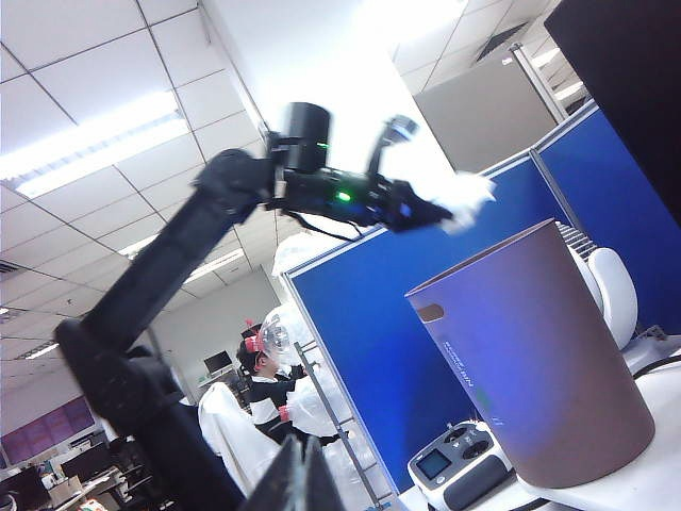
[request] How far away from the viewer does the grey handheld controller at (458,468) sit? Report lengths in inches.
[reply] Around 27.8 inches.
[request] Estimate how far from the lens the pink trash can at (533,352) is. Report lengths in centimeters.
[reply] 50.0 centimeters, roughly.
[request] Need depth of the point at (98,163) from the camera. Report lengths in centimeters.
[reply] That's 286.8 centimeters.
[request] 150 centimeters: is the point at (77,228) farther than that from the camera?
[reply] Yes.
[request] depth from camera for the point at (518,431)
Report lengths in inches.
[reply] About 20.6 inches.
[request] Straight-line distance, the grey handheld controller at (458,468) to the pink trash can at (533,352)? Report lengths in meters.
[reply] Looks like 0.297 meters.
